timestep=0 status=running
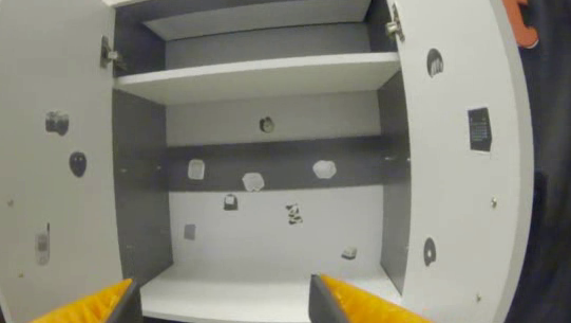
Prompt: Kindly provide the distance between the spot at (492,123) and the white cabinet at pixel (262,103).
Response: 59.4cm

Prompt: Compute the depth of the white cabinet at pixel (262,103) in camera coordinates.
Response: 77.8cm

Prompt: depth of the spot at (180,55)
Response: 76.0cm

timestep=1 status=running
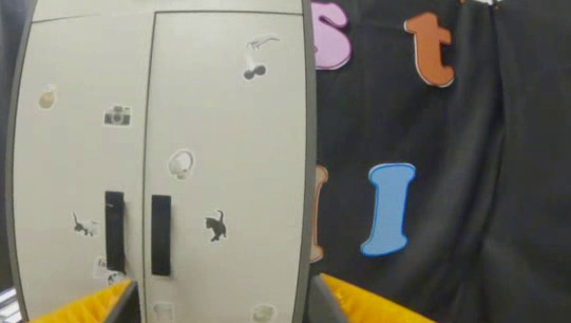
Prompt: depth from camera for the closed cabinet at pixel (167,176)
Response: 49.7cm

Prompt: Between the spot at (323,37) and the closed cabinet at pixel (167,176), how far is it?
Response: 65.6cm

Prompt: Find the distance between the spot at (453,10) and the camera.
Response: 102.7cm

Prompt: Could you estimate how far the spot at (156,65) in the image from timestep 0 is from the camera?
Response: 70.1cm

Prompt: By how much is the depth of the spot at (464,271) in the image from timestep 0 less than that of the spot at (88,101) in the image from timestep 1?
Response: 18.7cm

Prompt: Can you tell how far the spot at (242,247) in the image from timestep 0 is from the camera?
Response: 80.4cm

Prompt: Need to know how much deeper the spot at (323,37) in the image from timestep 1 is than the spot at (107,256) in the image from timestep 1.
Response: 43.1cm

